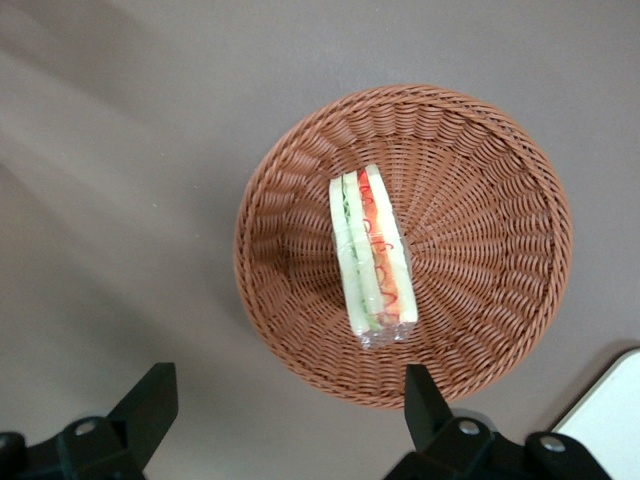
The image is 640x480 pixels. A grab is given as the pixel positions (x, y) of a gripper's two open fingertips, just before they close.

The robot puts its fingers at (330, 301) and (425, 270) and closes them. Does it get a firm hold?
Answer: Yes

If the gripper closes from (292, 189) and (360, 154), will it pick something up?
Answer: No

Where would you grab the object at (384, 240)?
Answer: [[325, 288], [428, 266]]

